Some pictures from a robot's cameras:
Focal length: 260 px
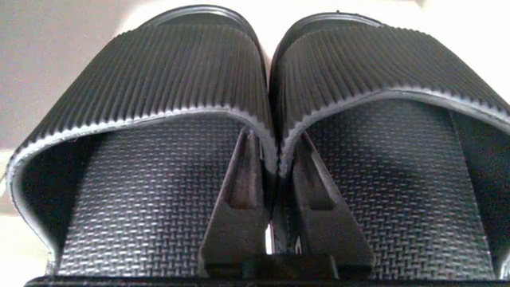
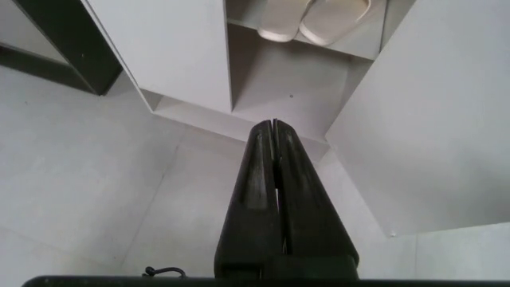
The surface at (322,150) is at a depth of 30.7 inches.
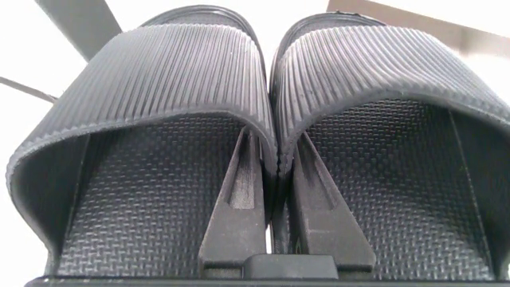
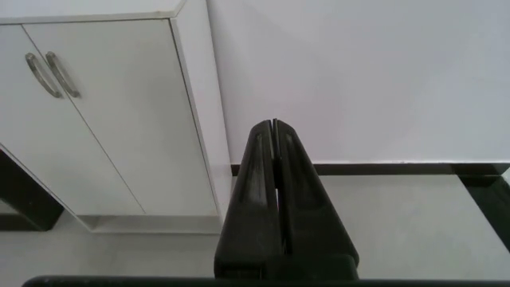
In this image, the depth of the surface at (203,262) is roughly 34.3 inches.
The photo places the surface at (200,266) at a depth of 34.1 inches.
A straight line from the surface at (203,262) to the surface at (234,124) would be 19.4 inches long.
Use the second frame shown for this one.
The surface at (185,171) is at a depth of 30.8 inches.
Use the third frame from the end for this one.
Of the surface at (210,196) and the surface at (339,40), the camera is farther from the surface at (210,196).
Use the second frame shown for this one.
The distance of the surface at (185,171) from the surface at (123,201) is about 7.6 inches.
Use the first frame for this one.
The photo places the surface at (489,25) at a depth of 10.2 inches.
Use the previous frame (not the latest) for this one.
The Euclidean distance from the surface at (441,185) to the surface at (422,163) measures 0.6 inches.
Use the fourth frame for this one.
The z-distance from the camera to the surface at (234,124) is 38.6 inches.
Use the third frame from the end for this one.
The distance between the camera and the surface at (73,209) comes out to 29.5 inches.
